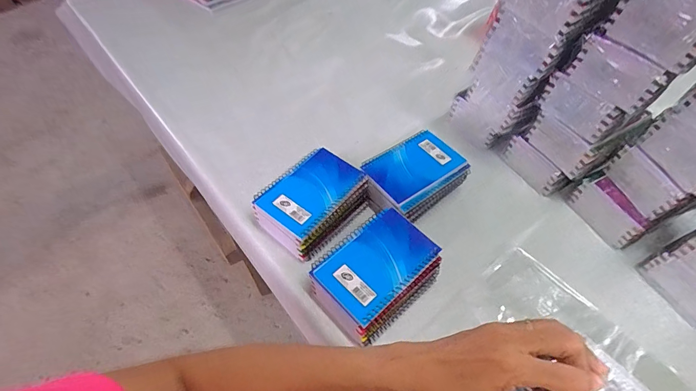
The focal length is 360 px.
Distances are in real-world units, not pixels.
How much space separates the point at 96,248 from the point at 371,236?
1.221 metres

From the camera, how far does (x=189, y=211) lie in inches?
50.64

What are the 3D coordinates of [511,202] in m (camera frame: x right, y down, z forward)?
(0.238, 0.010, 0.529)

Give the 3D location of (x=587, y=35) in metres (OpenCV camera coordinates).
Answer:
(0.262, -0.175, 0.397)

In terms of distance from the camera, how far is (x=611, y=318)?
44.1 cm

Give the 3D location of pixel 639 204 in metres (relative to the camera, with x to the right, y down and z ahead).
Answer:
(0.365, 0.011, 0.454)

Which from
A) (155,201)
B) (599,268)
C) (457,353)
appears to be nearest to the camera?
(457,353)

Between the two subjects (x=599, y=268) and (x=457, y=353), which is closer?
(x=457, y=353)

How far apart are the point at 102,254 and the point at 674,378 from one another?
57.64 inches

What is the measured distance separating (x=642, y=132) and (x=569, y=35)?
0.152m

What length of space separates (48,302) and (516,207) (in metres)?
1.348

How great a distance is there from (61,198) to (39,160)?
0.194m

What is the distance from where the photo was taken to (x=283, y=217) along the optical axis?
44.3cm

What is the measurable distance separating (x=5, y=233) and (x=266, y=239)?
1345 millimetres

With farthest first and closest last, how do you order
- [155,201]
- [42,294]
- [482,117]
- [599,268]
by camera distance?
1. [155,201]
2. [42,294]
3. [482,117]
4. [599,268]

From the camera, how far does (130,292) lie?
118.3 centimetres

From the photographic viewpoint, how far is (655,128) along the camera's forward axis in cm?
42.1

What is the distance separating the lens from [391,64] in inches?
27.87

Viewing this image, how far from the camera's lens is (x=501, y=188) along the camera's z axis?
1.789ft

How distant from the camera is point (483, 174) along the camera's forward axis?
0.563 meters

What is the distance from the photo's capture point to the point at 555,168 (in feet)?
1.660

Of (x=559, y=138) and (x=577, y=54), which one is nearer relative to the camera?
(x=577, y=54)

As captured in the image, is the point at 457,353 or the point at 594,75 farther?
the point at 594,75
